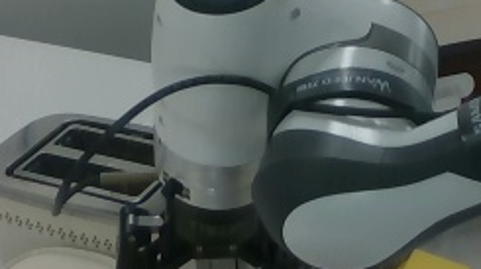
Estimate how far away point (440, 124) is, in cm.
63.5
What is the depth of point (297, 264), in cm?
92.1
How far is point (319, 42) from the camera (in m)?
0.706
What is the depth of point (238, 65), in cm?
69.7
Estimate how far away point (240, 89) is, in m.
0.711
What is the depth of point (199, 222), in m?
0.831
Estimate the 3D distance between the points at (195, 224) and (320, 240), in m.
0.188
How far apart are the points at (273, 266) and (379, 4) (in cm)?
27.0
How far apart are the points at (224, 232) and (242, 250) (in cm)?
5.3
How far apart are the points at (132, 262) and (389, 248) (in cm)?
28.9
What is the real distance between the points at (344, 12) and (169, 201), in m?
0.212
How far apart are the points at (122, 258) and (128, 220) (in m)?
0.035
